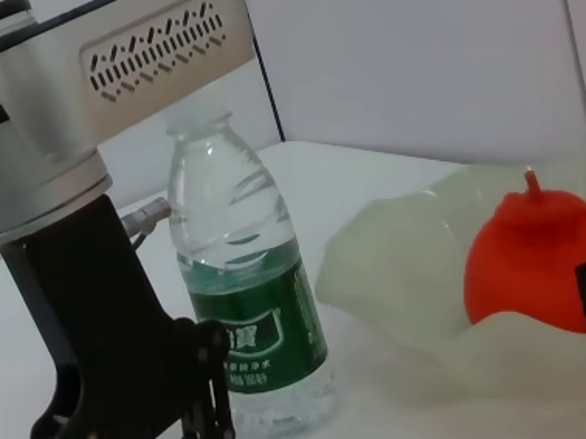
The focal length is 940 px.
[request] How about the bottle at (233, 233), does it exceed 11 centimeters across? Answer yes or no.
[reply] no
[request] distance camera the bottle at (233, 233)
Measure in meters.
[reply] about 0.440 meters
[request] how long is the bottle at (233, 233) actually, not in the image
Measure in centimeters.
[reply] about 16.6 centimeters
